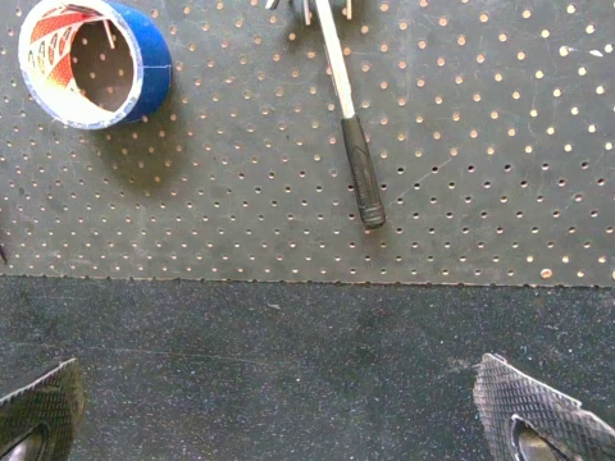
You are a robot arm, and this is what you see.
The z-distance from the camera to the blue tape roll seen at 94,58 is 32 centimeters.
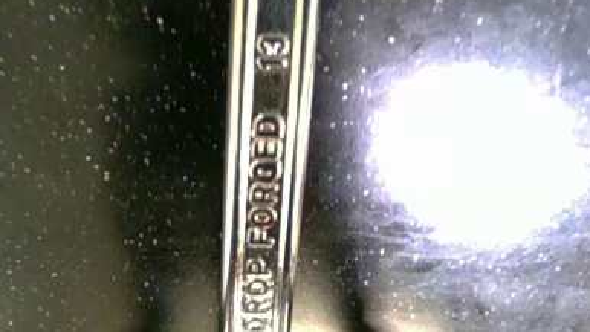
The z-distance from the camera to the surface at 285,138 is 8 centimeters.
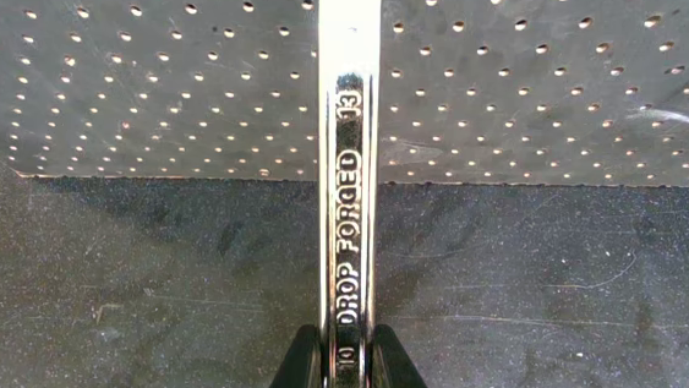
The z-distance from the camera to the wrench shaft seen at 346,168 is 8 centimeters.
